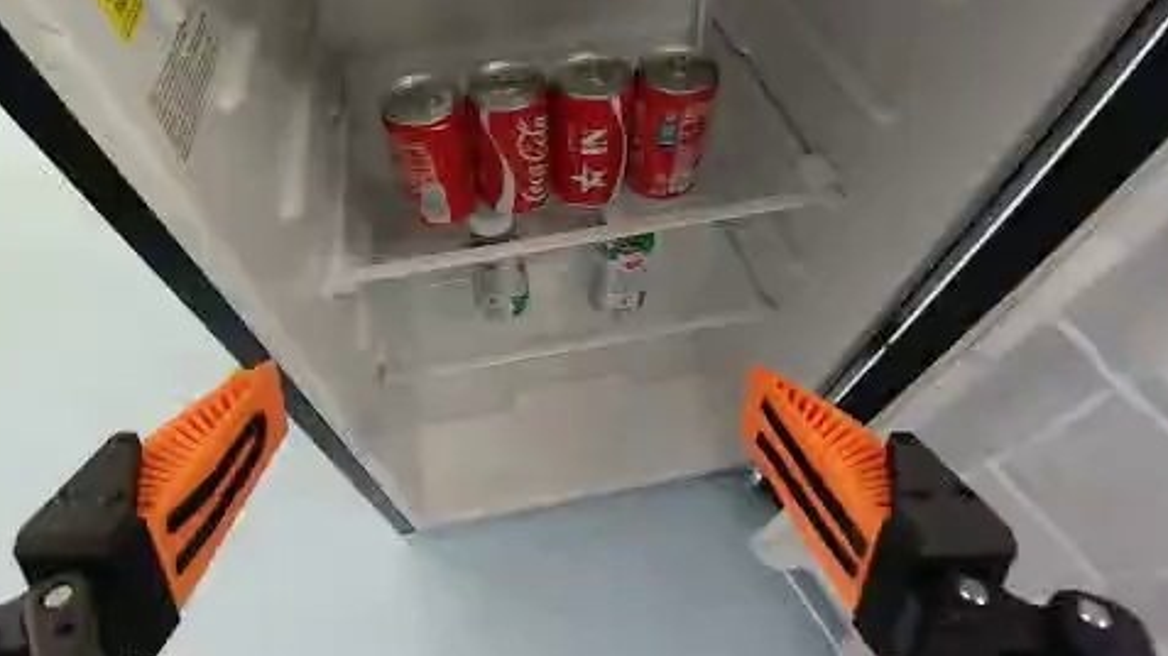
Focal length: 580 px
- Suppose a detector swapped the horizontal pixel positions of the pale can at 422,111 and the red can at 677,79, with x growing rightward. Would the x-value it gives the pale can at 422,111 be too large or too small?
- too large
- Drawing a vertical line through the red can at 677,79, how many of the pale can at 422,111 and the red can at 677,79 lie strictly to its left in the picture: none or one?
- one
